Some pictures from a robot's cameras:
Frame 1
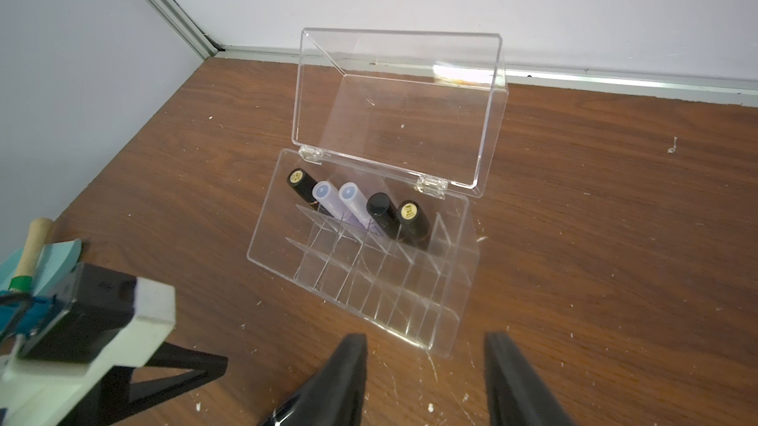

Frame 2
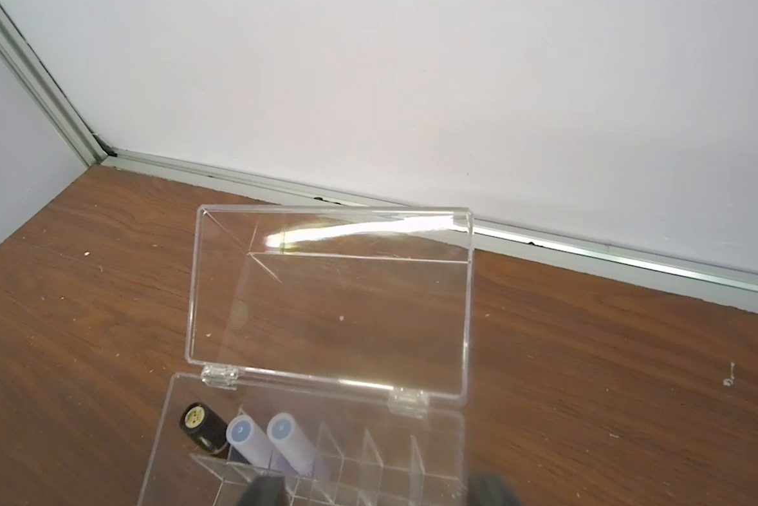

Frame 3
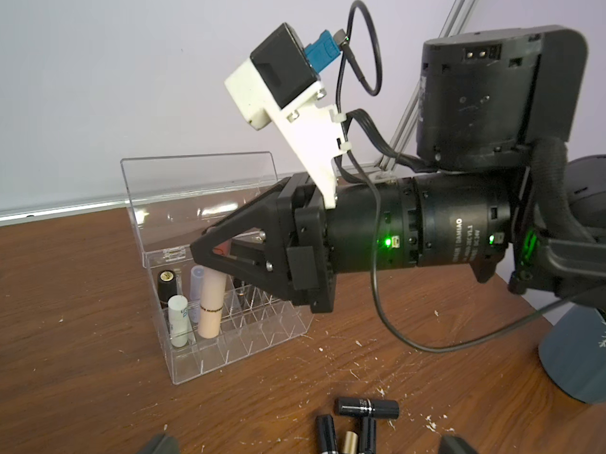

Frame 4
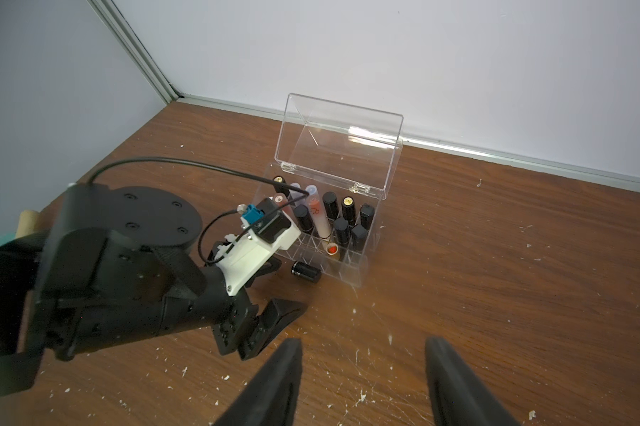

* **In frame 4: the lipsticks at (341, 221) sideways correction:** 17 mm left.
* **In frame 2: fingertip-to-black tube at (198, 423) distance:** 215 mm.
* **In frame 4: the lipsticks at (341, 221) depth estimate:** 338 mm.
